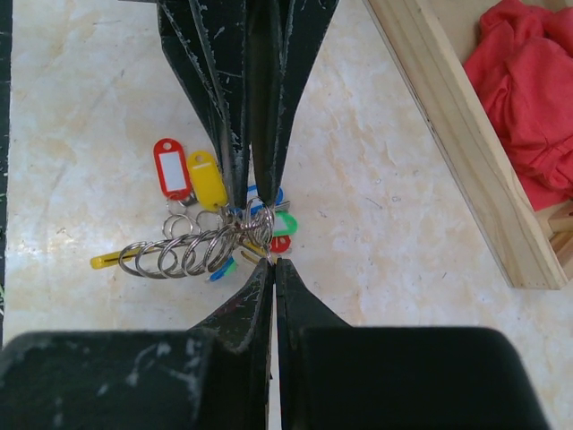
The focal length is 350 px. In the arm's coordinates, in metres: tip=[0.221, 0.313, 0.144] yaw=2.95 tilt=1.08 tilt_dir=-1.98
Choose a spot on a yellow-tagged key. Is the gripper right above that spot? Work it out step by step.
Yellow-tagged key: at (209, 192)
Going straight down, the gripper lands at: (216, 270)
Offset right in the image ~ -0.008 m
Offset up in the image ~ 0.058 m
Image right, in the arm's axes = (cos(yaw), sin(yaw)) = (cos(2.95), sin(2.95)) = (-0.982, 0.190)
Image up, in the arm's axes = (-sin(yaw), cos(yaw)) = (-0.190, -0.982)
Move = offset right * image right + offset up * image up = -0.008 * (-0.982, 0.190) + 0.058 * (-0.190, -0.982) = (-0.003, -0.058) m
Target = tip + move = (0.221, 0.313) + (-0.003, -0.058) = (0.218, 0.255) m
Length of the move = sqrt((-0.003)**2 + (-0.058)**2) = 0.058 m
Lined up (within 0.02 m)? 0.058 >= 0.02, so no
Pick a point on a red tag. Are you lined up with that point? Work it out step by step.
Red tag: at (170, 163)
Going straight down, the gripper lands at: (216, 270)
Offset right in the image ~ -0.038 m
Offset up in the image ~ 0.079 m
Image right, in the arm's axes = (cos(yaw), sin(yaw)) = (cos(2.95), sin(2.95)) = (-0.982, 0.190)
Image up, in the arm's axes = (-sin(yaw), cos(yaw)) = (-0.190, -0.982)
Move = offset right * image right + offset up * image up = -0.038 * (-0.982, 0.190) + 0.079 * (-0.190, -0.982) = (0.022, -0.085) m
Target = tip + move = (0.221, 0.313) + (0.022, -0.085) = (0.243, 0.228) m
Length of the move = sqrt(0.022**2 + (-0.085)**2) = 0.088 m
Lined up (within 0.02 m)? 0.088 >= 0.02, so no
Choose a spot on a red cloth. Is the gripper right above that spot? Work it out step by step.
Red cloth: at (520, 66)
Going straight down, the gripper lands at: (216, 270)
Offset right in the image ~ 0.261 m
Offset up in the image ~ 0.188 m
Image right, in the arm's axes = (cos(yaw), sin(yaw)) = (cos(2.95), sin(2.95)) = (-0.982, 0.190)
Image up, in the arm's axes = (-sin(yaw), cos(yaw)) = (-0.190, -0.982)
Move = offset right * image right + offset up * image up = 0.261 * (-0.982, 0.190) + 0.188 * (-0.190, -0.982) = (-0.292, -0.135) m
Target = tip + move = (0.221, 0.313) + (-0.292, -0.135) = (-0.071, 0.178) m
Length of the move = sqrt((-0.292)**2 + (-0.135)**2) = 0.322 m
Lined up (within 0.02 m)? 0.322 >= 0.02, so no
